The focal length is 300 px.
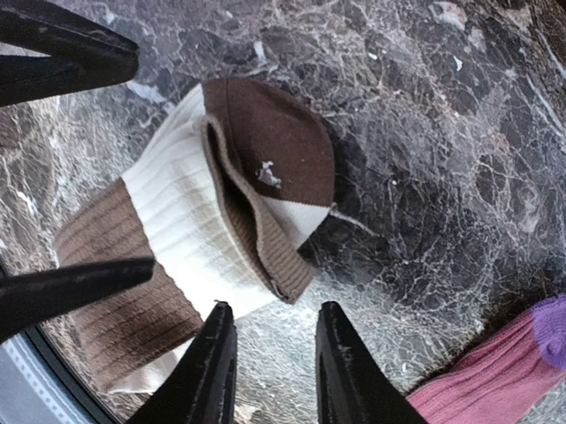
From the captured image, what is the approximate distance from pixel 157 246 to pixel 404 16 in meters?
0.138

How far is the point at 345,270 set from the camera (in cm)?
12.2

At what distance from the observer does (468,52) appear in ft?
0.305

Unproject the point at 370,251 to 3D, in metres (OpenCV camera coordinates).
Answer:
(0.039, 0.016, 0.118)

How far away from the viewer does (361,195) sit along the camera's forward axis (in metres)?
0.115

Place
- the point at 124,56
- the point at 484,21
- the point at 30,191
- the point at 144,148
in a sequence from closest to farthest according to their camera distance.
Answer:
1. the point at 124,56
2. the point at 484,21
3. the point at 144,148
4. the point at 30,191

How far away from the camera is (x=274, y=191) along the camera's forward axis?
10.2cm

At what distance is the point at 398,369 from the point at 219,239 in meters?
0.104

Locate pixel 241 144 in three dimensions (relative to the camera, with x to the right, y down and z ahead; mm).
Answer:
(-11, -23, 100)

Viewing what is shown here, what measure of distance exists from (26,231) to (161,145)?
15.3 cm

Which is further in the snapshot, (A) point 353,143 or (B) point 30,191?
(B) point 30,191

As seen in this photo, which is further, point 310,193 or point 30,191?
point 30,191

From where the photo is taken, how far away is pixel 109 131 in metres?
0.137

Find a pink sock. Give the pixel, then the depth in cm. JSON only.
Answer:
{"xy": [495, 384], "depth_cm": 10.3}

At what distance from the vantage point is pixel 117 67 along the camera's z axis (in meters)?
0.068

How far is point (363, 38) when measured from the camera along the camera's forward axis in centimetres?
10.3

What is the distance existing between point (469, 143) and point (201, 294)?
0.411 ft

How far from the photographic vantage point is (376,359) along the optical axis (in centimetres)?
12.5
